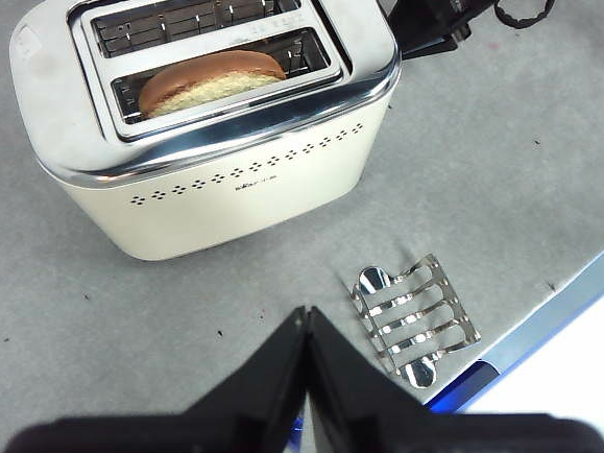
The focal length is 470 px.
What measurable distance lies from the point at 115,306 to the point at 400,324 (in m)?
0.261

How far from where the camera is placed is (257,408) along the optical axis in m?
0.080

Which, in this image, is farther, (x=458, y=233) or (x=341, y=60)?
(x=458, y=233)

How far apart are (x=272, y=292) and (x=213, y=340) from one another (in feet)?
0.224

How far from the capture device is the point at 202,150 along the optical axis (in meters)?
0.289

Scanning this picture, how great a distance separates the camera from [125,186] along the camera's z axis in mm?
288

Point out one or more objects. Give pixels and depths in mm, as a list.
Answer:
- bread [212,77]: 305 mm

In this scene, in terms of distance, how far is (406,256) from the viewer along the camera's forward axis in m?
0.465

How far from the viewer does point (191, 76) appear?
1.001 feet

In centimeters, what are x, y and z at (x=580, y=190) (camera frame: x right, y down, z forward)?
(29.6, -3.8, 50.4)

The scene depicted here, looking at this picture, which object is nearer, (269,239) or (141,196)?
(141,196)

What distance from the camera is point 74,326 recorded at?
0.423 m

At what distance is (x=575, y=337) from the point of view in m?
0.454

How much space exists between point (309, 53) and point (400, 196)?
0.657ft

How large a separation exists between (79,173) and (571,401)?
44.9 cm

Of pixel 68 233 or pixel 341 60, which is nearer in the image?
pixel 341 60

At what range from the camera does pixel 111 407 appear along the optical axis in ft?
1.317

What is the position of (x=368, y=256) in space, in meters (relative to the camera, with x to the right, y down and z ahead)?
(0.065, 0.029, 0.463)
